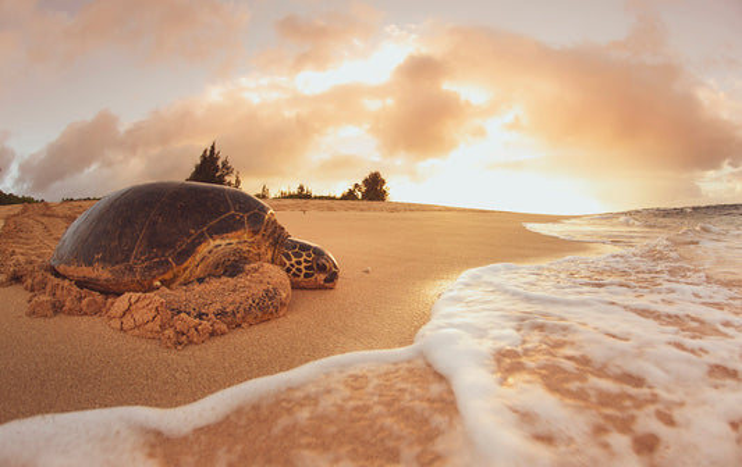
Depth estimate for the turtle shell at x=164, y=235, please. -> I'd estimate 4.8 ft.
Is it pixel x=227, y=236 or pixel x=131, y=318 that's farther from the camera? -> Looks like pixel x=227, y=236.
Work out how far pixel x=309, y=280 is from the camera's viewpoint. -> Estimated at 5.3 ft.
